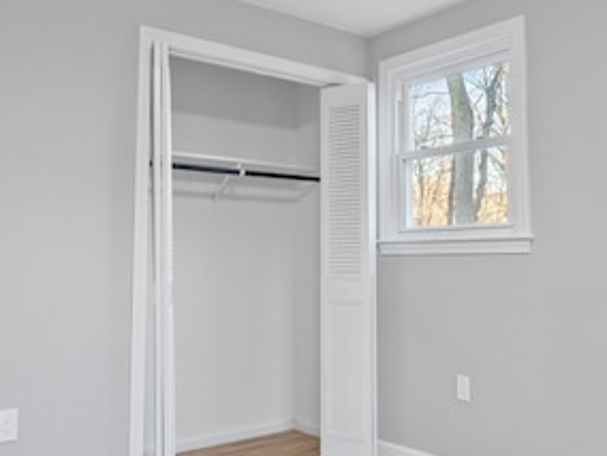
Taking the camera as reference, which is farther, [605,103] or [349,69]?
[349,69]

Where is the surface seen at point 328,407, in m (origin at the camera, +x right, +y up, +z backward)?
(0.15, -1.05, -3.71)

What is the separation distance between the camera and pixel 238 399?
4166 millimetres

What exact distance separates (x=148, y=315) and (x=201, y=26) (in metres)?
1.42

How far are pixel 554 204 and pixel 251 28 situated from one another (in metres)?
1.76

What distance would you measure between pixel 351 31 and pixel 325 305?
5.16 ft

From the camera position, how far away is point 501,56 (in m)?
3.31

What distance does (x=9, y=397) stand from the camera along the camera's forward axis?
268 cm

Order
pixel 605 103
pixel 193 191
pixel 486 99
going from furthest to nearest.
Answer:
pixel 193 191
pixel 486 99
pixel 605 103

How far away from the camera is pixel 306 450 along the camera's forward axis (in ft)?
12.7

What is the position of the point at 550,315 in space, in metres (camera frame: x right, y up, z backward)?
(1.14, -0.41, -2.91)

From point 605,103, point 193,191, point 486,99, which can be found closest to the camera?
point 605,103

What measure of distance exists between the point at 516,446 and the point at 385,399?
2.93 feet

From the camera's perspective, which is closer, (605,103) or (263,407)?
(605,103)

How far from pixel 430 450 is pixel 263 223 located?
1794 mm

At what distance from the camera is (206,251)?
410 centimetres

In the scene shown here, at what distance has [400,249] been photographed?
12.1ft

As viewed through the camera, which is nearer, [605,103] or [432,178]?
[605,103]

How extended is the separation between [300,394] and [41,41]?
2616 mm

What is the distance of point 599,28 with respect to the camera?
2834 millimetres

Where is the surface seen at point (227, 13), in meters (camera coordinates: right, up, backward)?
(-0.37, 1.04, -3.43)

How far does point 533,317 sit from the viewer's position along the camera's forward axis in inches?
117

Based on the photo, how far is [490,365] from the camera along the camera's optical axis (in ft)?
10.4
